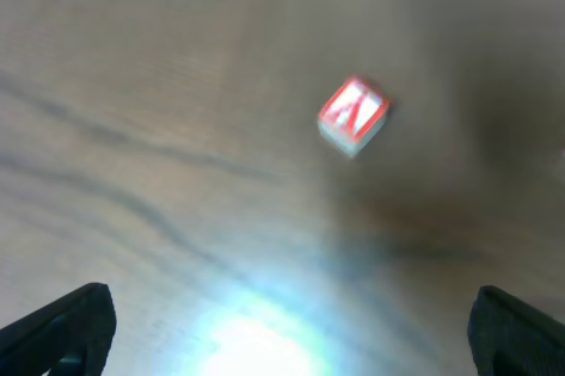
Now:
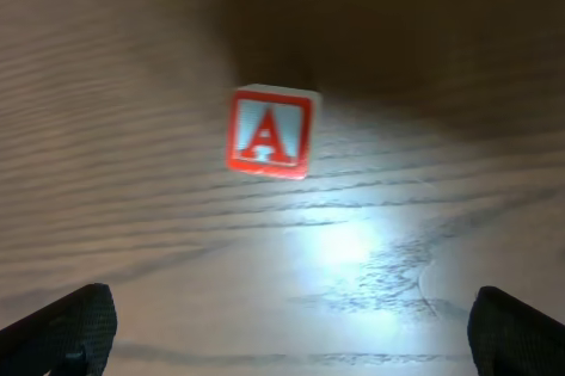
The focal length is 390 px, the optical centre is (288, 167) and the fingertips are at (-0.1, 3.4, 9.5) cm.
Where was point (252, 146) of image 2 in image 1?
[341, 111]
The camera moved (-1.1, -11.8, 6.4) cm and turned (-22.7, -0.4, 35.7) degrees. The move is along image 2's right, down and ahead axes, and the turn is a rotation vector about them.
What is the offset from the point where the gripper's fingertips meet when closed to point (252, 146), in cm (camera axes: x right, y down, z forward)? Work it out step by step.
Same point in image 1: (341, 111)
Lens distortion: small
Corrected for the turn = (341, 111) rotated by (22.7, 0.4, -35.7) degrees = (250, -82)
Parallax in y = -82 - 146 = -228 px
Pixels from centre = -82 - 167 = -249 px
Depth = (focal length * move down - pixels from centre * move ahead) / parallax = (390 * (-11.8) - (-249) * 6.4) / (-228) = (-4602 - (-1593.6)) / (-228) = -3008.4 / (-228) = 13.2 cm
Right of the camera = (x - centre x) * depth / focal length = (252 - 288) * 13.2 / 390 = -1.2 cm
Down from the camera = (y - centre y) * depth / focal length = (146 - 167) * 13.2 / 390 = -0.7 cm
From the fingertips = (right, down, depth) - fingertips = (-1.2, -0.7, 13.2) - (-0.1, 3.4, 9.5) = (-1.1, -4.1, 3.7) cm
Would closing now pinch that exact spot? no
